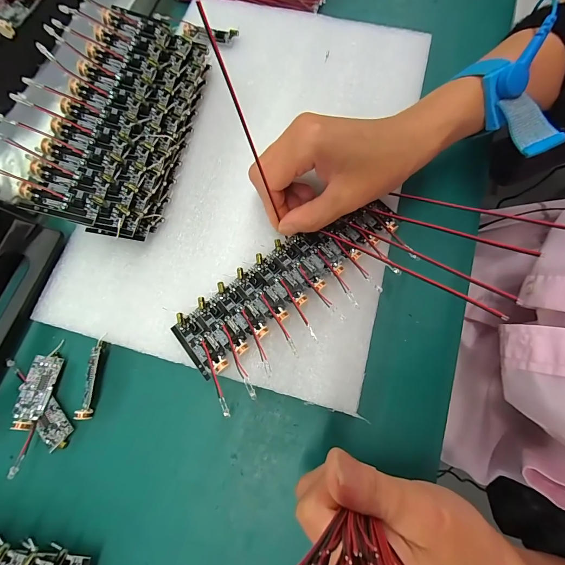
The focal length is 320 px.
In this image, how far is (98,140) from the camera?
0.680 ft

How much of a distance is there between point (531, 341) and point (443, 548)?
0.14m

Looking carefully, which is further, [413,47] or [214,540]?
[413,47]

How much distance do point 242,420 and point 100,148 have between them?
7.65 inches

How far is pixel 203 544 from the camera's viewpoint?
0.18 m

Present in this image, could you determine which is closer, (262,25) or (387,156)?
(387,156)

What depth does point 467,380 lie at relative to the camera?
1.052 feet

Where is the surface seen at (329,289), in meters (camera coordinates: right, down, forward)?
(0.031, 0.005, 0.213)

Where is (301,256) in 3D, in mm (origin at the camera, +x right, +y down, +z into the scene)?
(13, -17, 216)

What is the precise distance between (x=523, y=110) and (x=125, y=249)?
0.26m

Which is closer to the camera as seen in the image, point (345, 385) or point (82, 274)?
point (345, 385)

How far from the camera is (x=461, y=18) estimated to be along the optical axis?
30.3 cm

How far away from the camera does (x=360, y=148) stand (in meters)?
0.17

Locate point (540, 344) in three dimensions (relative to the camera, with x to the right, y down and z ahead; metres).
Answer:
(0.159, 0.038, 0.199)

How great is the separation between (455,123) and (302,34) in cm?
17.6

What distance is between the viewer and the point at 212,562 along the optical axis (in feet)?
0.58

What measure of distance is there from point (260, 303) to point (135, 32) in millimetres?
214

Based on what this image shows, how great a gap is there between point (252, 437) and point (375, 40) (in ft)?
1.07

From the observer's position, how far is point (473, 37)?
30.2 cm

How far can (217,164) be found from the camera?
9.65 inches

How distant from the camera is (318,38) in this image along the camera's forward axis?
0.905 feet

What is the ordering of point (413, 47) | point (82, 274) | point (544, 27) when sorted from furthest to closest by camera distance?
point (413, 47)
point (82, 274)
point (544, 27)

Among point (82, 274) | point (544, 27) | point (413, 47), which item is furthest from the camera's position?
point (413, 47)
